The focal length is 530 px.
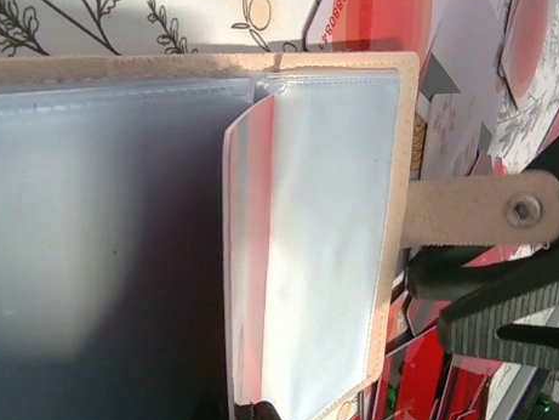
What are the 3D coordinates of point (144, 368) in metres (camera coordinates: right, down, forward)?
(-0.024, 0.028, 0.089)

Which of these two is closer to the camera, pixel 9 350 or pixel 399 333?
pixel 9 350

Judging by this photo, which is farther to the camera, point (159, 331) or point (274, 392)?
point (274, 392)

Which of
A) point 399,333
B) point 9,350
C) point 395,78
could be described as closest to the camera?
point 9,350

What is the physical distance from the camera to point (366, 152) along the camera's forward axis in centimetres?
14.0

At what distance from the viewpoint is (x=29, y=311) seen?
0.231 feet

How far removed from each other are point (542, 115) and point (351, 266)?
0.22 meters

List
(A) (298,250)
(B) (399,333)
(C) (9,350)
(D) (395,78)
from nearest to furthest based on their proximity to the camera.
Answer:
(C) (9,350), (A) (298,250), (D) (395,78), (B) (399,333)

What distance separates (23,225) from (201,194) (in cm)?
3.5

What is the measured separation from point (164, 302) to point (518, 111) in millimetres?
231

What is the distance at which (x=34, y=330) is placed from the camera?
7.1cm

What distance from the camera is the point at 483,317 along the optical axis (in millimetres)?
149

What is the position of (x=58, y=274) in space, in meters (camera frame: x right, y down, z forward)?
(-0.032, 0.009, 0.073)

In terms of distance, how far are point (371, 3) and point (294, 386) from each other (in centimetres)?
9.9

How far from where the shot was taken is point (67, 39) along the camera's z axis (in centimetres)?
7.2

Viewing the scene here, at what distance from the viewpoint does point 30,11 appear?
68 mm

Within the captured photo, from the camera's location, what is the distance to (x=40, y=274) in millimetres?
71

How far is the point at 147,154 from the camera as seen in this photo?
0.274ft

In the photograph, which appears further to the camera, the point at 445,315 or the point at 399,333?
the point at 399,333

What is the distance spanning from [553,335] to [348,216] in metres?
0.08

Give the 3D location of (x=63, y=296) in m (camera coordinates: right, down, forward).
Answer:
(-0.032, 0.013, 0.074)

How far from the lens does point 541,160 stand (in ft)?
0.60

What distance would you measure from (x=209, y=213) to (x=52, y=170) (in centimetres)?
3.3
